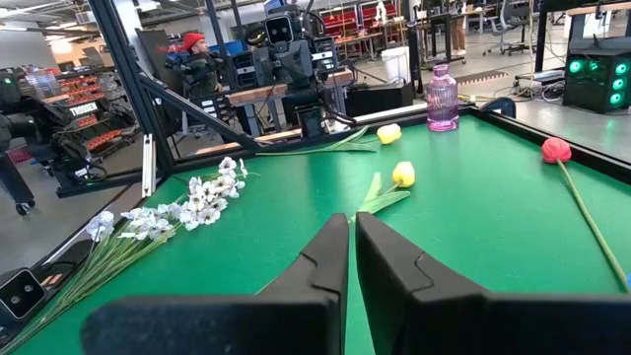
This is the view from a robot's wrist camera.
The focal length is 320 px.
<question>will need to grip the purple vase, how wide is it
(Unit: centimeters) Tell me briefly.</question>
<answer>Around 5.8 cm across.</answer>
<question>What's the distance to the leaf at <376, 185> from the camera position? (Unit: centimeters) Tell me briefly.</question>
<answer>Approximately 49.2 cm.</answer>
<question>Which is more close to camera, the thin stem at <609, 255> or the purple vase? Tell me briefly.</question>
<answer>Going with the thin stem.</answer>
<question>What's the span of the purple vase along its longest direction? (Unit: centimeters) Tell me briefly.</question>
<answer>I'd guess 13.0 cm.</answer>
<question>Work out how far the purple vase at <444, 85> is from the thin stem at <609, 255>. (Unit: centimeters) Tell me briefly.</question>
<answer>42.5 cm</answer>
